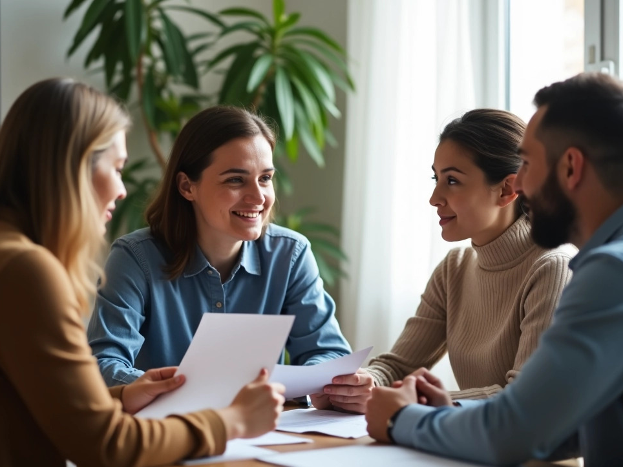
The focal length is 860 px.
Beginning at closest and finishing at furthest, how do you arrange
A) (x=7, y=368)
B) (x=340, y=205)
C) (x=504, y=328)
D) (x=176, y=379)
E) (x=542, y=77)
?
(x=7, y=368), (x=176, y=379), (x=504, y=328), (x=542, y=77), (x=340, y=205)

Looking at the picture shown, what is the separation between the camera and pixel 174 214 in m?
2.23

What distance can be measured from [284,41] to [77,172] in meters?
2.76

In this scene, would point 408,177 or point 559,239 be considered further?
point 408,177

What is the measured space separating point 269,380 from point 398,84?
7.61 feet

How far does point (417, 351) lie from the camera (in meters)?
2.20

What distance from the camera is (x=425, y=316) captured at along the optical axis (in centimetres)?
223

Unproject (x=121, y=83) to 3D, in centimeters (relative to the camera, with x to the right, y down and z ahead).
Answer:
(-83, -65, 374)

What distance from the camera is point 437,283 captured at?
7.33 feet

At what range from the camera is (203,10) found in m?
4.26

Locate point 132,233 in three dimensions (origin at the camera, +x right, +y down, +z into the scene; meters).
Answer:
(-0.46, 0.00, 2.22)

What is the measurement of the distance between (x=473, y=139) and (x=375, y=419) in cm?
83

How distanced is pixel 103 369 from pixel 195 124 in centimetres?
69

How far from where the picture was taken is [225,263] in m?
2.23

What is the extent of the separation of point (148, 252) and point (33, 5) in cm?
227

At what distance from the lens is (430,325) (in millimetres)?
2212

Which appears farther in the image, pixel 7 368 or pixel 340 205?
pixel 340 205

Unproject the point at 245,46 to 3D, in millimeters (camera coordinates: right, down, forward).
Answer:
(-291, -828, 3826)

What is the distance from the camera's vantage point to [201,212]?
223 centimetres

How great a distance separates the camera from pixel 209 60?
14.1 ft

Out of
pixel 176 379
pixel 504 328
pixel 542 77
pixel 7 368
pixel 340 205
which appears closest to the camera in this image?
pixel 7 368

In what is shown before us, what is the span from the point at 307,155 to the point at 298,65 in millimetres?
831

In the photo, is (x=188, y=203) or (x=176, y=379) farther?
(x=188, y=203)
